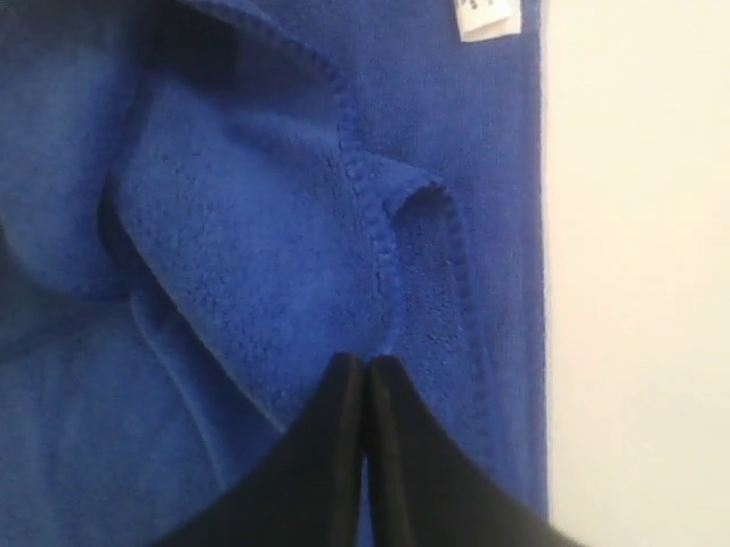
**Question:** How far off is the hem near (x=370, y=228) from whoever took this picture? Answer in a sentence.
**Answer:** The hem near (x=370, y=228) sits about 17 cm away.

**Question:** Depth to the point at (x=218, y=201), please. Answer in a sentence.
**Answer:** It's 17 cm away.

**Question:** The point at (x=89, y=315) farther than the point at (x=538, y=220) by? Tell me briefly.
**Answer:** 4 cm, approximately.

